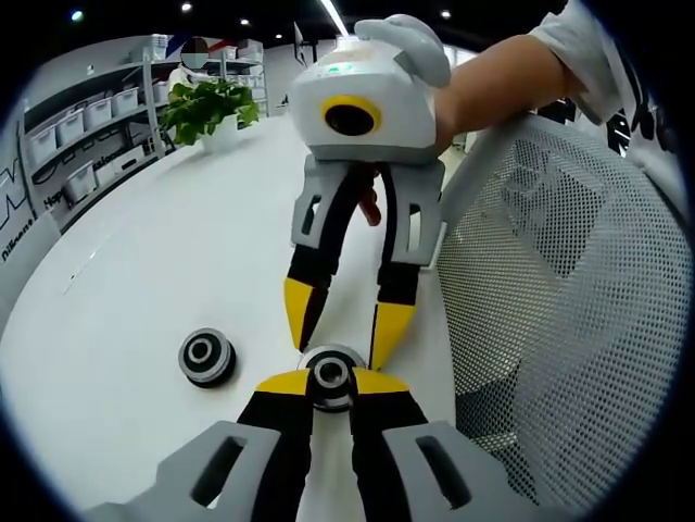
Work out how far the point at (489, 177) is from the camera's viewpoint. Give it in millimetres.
210
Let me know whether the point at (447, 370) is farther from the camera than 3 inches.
Yes.
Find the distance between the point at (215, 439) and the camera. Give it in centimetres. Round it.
4
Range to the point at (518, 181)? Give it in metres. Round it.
0.17
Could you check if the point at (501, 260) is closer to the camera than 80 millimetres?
No.
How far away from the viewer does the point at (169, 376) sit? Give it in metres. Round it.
0.13
